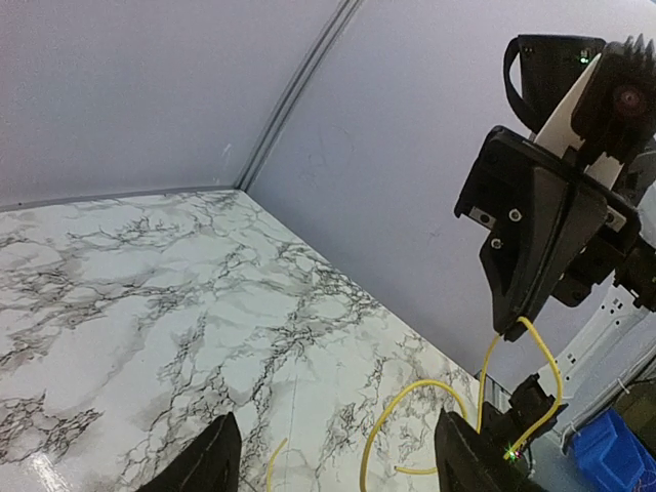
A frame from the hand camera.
the depth at the surface at 615,257? Tell me briefly. Answer: Around 5.8 inches.
Is the gap between the camera and the surface at 114,98 smaller than 35 inches? Answer: Yep
Given the surface at 417,162 and the surface at 247,444, return the one closer to the camera. Tell me briefly. Answer: Going with the surface at 247,444.
What's the distance between the surface at 619,140 and the surface at 114,98? Tell me briefly. Answer: Roughly 22.4 inches in a straight line.
How far away does the surface at 554,300 sit from the point where this was shot? Tell me briefly. Answer: 24.4 inches or so.
distance from camera to the surface at 619,140? Answer in a sentence. Answer: That's 4.3 inches.
How far away from the viewer does the surface at 461,93 sit? Answer in a sentence. Answer: It's about 24.5 inches away.
